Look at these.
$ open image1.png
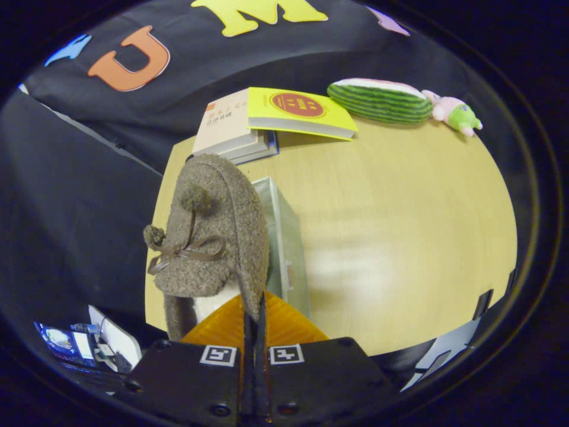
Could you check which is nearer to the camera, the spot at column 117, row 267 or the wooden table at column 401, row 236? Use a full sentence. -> Between the spot at column 117, row 267 and the wooden table at column 401, row 236, the lens is nearest to the wooden table at column 401, row 236.
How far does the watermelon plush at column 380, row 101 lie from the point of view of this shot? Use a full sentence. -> The watermelon plush at column 380, row 101 sits 33.9 cm from the camera.
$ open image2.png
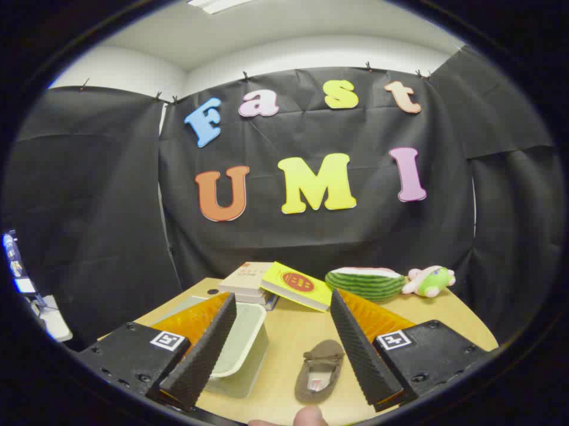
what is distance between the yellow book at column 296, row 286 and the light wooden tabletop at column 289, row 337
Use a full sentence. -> distance from the yellow book at column 296, row 286 to the light wooden tabletop at column 289, row 337 is roughly 21.9 cm
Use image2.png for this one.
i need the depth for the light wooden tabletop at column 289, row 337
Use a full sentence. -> The scene depth at the light wooden tabletop at column 289, row 337 is 43.4 cm.
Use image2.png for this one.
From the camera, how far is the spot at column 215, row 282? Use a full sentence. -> The spot at column 215, row 282 sits 89.7 cm from the camera.
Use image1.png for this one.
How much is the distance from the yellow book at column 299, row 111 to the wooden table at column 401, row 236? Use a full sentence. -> A string stretched from the yellow book at column 299, row 111 to the wooden table at column 401, row 236 would measure 37.5 cm.
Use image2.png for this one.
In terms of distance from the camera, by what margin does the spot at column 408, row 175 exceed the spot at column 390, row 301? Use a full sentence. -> The distance from the camera to the spot at column 408, row 175 exceeds that to the spot at column 390, row 301 by 20.6 cm.
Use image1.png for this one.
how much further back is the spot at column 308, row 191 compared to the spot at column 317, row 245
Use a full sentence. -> How much farther the spot at column 308, row 191 is than the spot at column 317, row 245 from the camera: 5.8 cm.
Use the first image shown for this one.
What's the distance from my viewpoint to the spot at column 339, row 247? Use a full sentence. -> The estimated depth of the spot at column 339, row 247 from the camera is 34.0 cm.
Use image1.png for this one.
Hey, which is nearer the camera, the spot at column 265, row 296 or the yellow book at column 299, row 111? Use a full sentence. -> Depth-wise, of the spot at column 265, row 296 and the yellow book at column 299, row 111, the nearer is the spot at column 265, row 296.
